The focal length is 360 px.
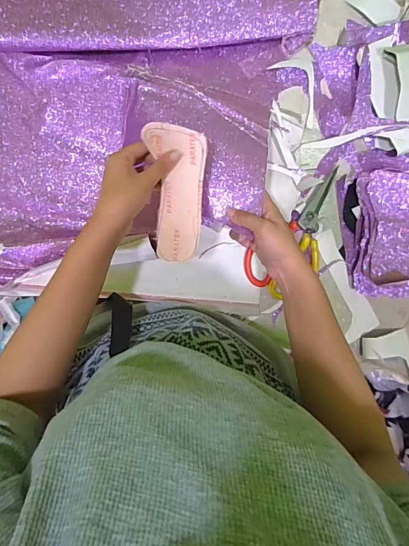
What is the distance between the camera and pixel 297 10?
0.462 meters

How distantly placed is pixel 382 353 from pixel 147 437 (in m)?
0.445

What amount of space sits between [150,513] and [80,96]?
46.5 centimetres

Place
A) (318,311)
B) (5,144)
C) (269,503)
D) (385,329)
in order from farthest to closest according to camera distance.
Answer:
(385,329)
(5,144)
(318,311)
(269,503)

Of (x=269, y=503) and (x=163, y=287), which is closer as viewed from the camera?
(x=269, y=503)

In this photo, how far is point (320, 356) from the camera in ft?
1.403

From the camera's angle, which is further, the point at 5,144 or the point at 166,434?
the point at 5,144

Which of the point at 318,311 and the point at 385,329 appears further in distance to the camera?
the point at 385,329

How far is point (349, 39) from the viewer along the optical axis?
0.487m

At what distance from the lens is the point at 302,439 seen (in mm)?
262

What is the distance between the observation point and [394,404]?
146.0 cm

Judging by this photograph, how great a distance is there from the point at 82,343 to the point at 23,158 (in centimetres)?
27.2

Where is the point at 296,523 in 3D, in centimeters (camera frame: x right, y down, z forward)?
(4.6, 12.6, 22.4)

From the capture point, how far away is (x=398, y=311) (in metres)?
0.581

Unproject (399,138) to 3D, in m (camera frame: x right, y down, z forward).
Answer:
(0.274, -0.195, 0.490)

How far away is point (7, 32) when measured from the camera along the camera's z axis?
1.241 ft

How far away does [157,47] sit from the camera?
0.443 m

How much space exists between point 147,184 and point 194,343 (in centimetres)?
18.1

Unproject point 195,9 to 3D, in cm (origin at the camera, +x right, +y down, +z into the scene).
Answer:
(-1.3, -37.9, 44.1)

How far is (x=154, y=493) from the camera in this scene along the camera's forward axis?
22.1 cm

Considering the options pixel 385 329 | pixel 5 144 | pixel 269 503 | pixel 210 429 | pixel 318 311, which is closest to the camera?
pixel 269 503

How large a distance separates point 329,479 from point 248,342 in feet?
0.779

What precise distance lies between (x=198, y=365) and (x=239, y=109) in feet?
1.106
